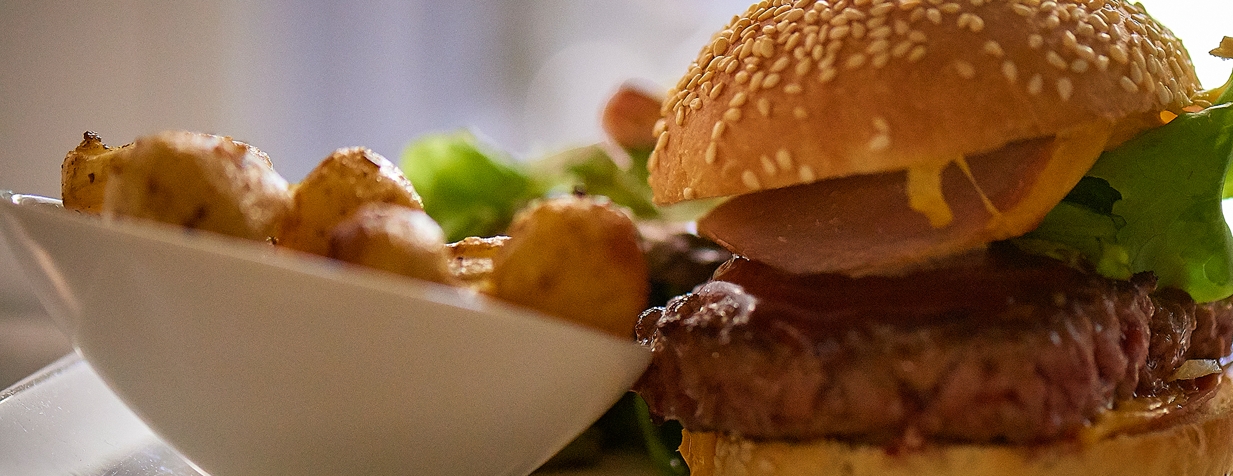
**Question:** The potato piece at (199, 185) — depth?
A) 20 cm B) 11 cm
**Answer:** A)

**Question:** Actual length of the potato piece at (199, 185), please.
A) 4 cm B) 6 cm
**Answer:** A)

